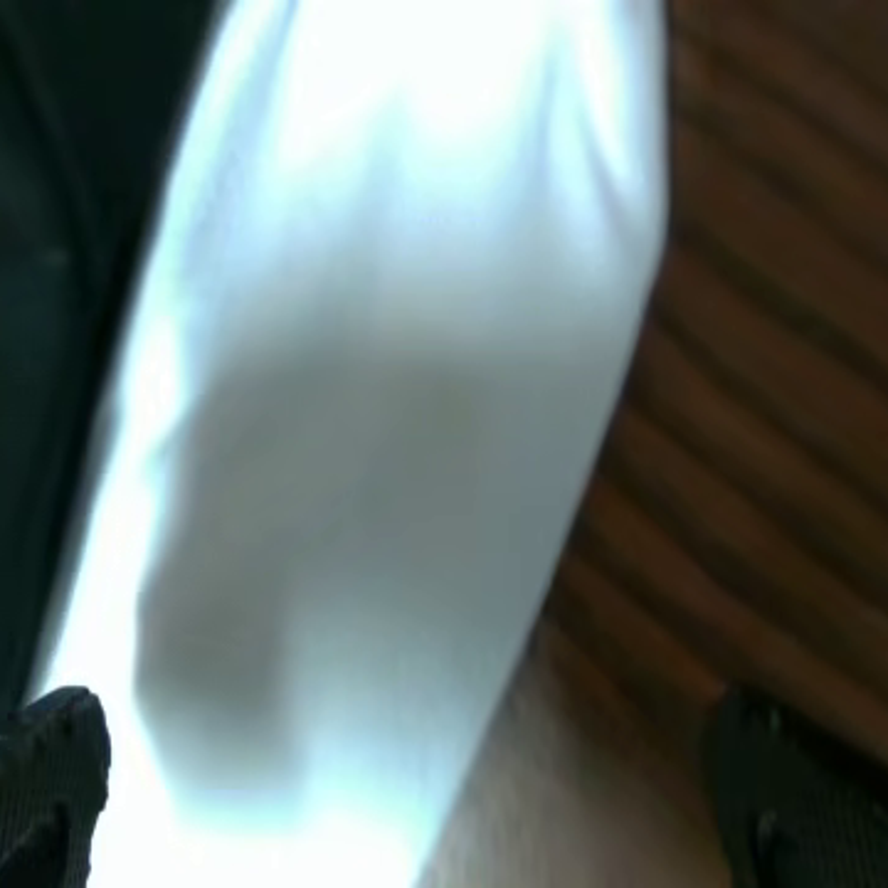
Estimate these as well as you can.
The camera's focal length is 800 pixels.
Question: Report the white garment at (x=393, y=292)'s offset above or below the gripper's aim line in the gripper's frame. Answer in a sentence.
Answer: The up/down offset of the white garment at (x=393, y=292) from the tool axis, in the end effector's frame, is 4cm up.

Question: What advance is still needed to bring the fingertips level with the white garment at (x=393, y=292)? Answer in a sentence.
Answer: Counting only the direction the gripper points, the white garment at (x=393, y=292) is ahead of the jaw tips by 3cm.

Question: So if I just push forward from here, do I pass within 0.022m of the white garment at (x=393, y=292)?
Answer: No.

